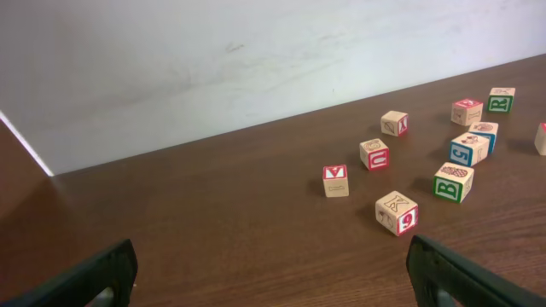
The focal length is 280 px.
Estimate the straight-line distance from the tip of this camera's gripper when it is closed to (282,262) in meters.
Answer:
0.219

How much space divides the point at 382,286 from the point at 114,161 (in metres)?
0.637

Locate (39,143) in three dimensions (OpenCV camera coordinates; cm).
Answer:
(-54.5, -2.4, 63.8)

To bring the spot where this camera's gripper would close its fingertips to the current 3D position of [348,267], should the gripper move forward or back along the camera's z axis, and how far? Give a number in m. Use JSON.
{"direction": "forward", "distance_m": 0.178}

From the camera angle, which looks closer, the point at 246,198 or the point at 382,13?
the point at 246,198

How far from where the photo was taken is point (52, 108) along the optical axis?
60.0cm

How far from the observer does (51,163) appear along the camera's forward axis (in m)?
0.662

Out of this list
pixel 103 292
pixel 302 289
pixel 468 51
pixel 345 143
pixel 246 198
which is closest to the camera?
pixel 103 292

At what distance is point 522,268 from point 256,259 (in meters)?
0.244

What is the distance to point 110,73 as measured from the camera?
0.569 meters

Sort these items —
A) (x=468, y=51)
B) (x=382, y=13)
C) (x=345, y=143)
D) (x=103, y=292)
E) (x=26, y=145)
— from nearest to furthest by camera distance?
(x=103, y=292) < (x=345, y=143) < (x=382, y=13) < (x=468, y=51) < (x=26, y=145)

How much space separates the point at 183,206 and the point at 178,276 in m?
0.133

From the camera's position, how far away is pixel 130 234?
0.403m

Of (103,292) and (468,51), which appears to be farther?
(468,51)

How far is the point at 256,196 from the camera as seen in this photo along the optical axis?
409mm

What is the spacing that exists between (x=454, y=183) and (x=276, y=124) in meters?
0.380

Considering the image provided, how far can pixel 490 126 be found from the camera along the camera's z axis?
0.365 m

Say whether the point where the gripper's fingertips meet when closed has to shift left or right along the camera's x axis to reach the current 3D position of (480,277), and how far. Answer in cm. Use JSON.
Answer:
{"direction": "right", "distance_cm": 5.0}

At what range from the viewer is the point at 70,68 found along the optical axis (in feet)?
1.845

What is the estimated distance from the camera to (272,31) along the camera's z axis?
547mm

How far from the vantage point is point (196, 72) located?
0.575 m

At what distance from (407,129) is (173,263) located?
408 millimetres

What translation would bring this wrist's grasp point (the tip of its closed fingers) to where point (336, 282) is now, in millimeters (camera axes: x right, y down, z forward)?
(61, 89, 168)

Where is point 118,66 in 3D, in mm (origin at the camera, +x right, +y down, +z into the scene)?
(-319, -181, 563)

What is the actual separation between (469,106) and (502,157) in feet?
0.347

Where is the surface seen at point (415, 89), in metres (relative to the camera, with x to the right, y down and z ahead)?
(0.306, -0.138, 0.593)
